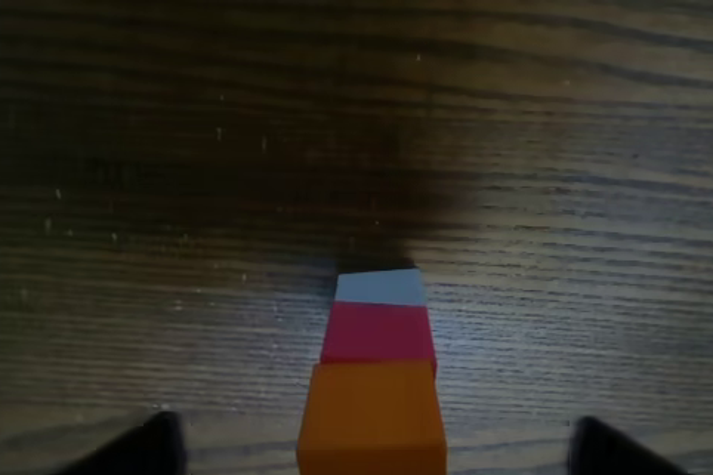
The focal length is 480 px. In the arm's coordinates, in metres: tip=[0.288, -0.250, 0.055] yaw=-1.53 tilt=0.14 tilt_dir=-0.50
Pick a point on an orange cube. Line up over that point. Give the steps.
Orange cube: pixel (369, 453)
Spot straight below the gripper: (370, 445)
Gap right in the picture: about -0.001 m
Gap up in the picture: about 0.010 m
Picture right, in the arm's axes = (cos(yaw), sin(yaw)) = (cos(-1.53), sin(-1.53)) = (0.041, -0.999)
Picture up, in the arm's axes = (-sin(yaw), cos(yaw)) = (0.999, 0.041)
Move = gap right * picture right + gap up * picture up = -0.001 * (0.041, -0.999) + 0.010 * (0.999, 0.041) = (0.010, 0.001) m
New position = tip + move = (0.288, -0.250) + (0.010, 0.001) = (0.298, -0.249) m
Length of the move = sqrt(0.010^2 + 0.001^2) = 0.010 m
Lined up before moving (within 0.02 m)? 0.010 < 0.02, so yes
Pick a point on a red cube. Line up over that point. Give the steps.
Red cube: pixel (379, 333)
Spot straight below the gripper: (370, 445)
Gap right in the picture: about 0.003 m
Gap up in the picture: about 0.013 m
Picture right, in the arm's axes = (cos(yaw), sin(yaw)) = (cos(-1.53), sin(-1.53)) = (0.041, -0.999)
Picture up, in the arm's axes = (-sin(yaw), cos(yaw)) = (0.999, 0.041)
Move = gap right * picture right + gap up * picture up = 0.003 * (0.041, -0.999) + 0.013 * (0.999, 0.041) = (0.013, -0.002) m
New position = tip + move = (0.288, -0.250) + (0.013, -0.002) = (0.301, -0.252) m
Length of the move = sqrt(0.013^2 + (-0.002)^2) = 0.013 m
Lined up before moving (within 0.02 m)? 0.013 < 0.02, so yes
